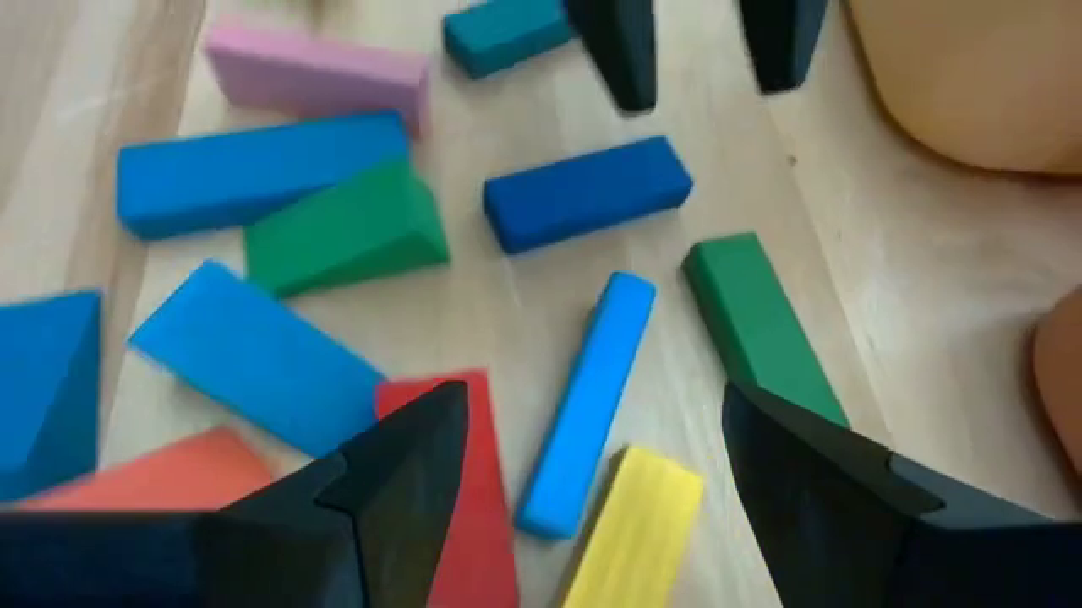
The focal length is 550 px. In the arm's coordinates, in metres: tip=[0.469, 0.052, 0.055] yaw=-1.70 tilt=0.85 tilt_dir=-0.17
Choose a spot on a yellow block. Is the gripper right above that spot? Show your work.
Yellow block: pixel (634, 524)
Spot straight below the gripper: (579, 441)
Offset right in the picture ≈ 0.014 m
Offset up in the picture ≈ -0.018 m
Picture right, in the arm's axes = (cos(yaw), sin(yaw)) = (cos(-1.70), sin(-1.70)) = (-0.129, -0.992)
Picture up, in the arm's axes = (-sin(yaw), cos(yaw)) = (0.992, -0.129)
Move = offset right × picture right + offset up × picture up = 0.014 × (-0.129, -0.992) + (-0.018) × (0.992, -0.129) = (-0.020, -0.012) m
New position = tip + move = (0.469, 0.052) + (-0.020, -0.012) = (0.449, 0.040) m
Distance to move = √((-0.020)² + (-0.012)²) = 0.023 m
Lined up (within 0.02 m)? 0.023 ≥ 0.02, so no
